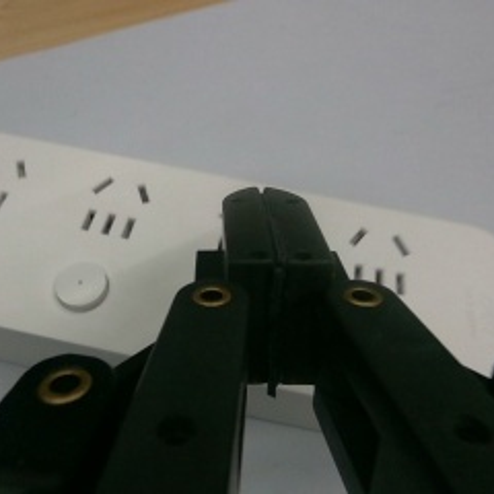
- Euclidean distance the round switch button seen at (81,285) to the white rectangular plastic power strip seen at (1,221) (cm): 4
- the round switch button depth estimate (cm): 12
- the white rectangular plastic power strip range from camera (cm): 14
